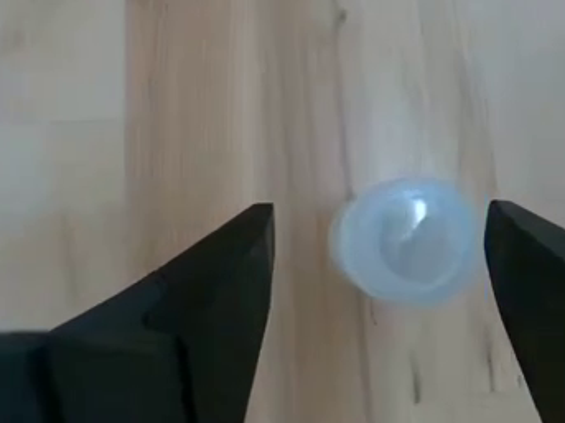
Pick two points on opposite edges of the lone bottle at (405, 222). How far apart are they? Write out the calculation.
Actual span ≈ 3.0 cm
Opposite edges: (405, 178), (405, 303)
Span in pixels = 303 − 178 = 125 px
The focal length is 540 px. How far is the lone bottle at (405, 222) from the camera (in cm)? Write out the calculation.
Depth = focal length × actual span ÷ span in pixels = 540 × 3.0 ÷ 125 = 13.0 cm
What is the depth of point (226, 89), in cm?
19.3
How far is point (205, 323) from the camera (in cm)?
6.5
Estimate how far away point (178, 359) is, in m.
0.057
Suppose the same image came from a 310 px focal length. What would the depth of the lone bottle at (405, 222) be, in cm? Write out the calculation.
Depth = focal length × actual span ÷ span in pixels = 310 × 3.0 ÷ 125 = 7.4 cm
